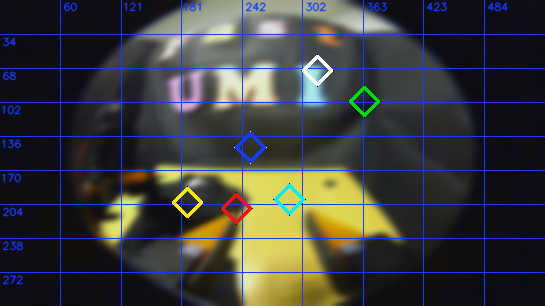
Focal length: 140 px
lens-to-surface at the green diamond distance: 25.6 in
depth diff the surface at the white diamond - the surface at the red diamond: 7.6 in
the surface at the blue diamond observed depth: 32.3 in
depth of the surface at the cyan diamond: 18.1 in
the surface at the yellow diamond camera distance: 16.5 in
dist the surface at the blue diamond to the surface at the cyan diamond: 18.8 in
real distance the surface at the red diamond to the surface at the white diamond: 33.9 in
